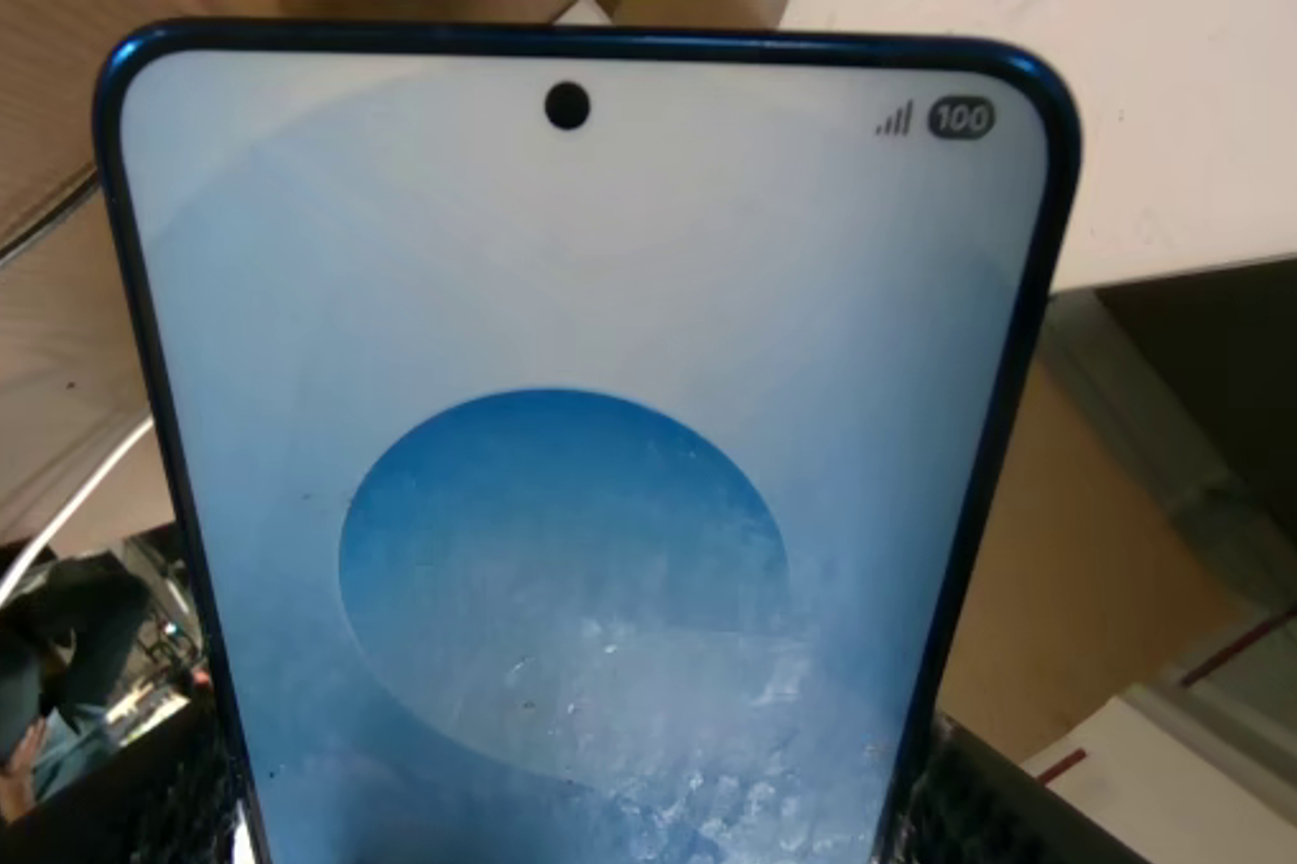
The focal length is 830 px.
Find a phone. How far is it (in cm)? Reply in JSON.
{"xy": [589, 289], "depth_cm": 7.2}
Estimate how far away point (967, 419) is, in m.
0.074
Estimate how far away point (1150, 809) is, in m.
2.507
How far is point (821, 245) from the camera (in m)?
0.069
